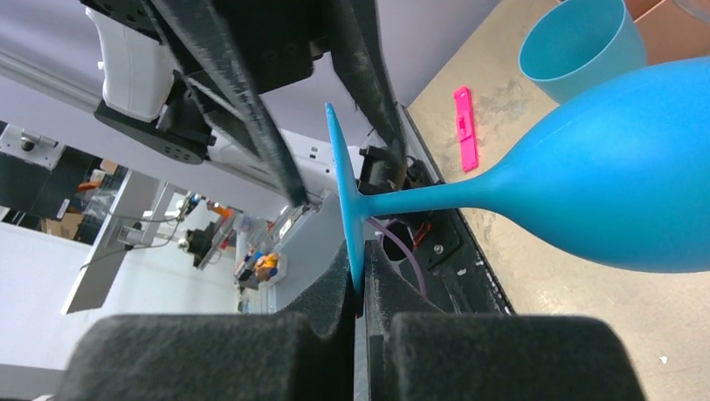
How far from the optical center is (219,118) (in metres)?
0.185

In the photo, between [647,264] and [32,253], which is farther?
[32,253]

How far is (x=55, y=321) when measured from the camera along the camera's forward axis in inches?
90.58

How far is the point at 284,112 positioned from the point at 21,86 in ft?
1.671

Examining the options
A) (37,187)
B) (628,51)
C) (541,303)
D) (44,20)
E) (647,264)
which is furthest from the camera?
(37,187)

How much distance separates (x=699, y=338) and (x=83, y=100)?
38.79 inches

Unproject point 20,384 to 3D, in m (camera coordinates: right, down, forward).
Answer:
(-1.850, 1.022, 2.113)

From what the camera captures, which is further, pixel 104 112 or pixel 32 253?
pixel 32 253

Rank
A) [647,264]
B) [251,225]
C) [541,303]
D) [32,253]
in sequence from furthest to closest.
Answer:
[32,253] > [251,225] > [541,303] > [647,264]

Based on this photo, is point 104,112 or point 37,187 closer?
point 104,112

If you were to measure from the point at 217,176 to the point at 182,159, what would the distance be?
1.772ft

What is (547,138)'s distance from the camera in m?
0.125

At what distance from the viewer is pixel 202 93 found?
182 millimetres

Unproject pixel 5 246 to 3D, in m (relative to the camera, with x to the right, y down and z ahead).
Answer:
(-2.146, 0.282, 2.358)

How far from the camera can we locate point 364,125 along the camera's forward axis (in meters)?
0.825

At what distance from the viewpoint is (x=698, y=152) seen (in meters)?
0.104

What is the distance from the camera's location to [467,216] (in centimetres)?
53.7

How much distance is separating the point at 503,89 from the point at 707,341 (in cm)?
40.6

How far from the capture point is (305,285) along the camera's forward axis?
84.0cm

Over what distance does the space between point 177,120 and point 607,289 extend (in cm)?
50.2

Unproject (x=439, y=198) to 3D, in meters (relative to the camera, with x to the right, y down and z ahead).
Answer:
(0.030, -0.001, 0.134)

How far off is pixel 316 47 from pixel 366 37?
0.185 ft

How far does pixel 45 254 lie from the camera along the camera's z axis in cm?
245.6
